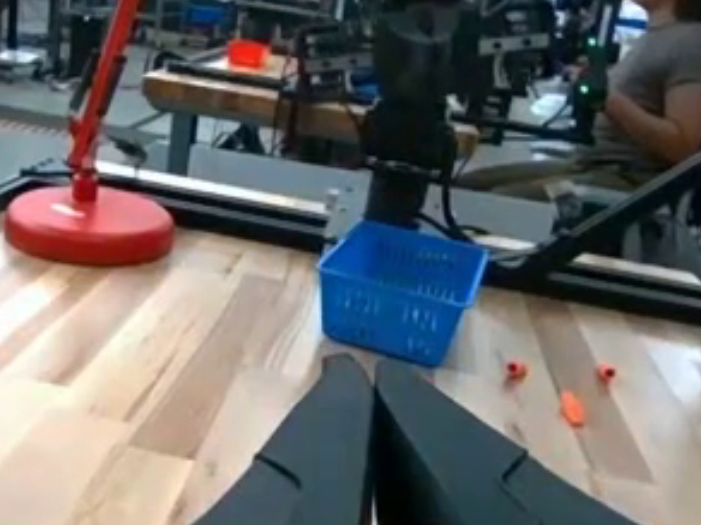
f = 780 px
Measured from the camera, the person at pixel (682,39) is 2.0 meters away.
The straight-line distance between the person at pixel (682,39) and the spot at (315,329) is 1.7 meters.
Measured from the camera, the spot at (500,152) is 2.0 meters away.
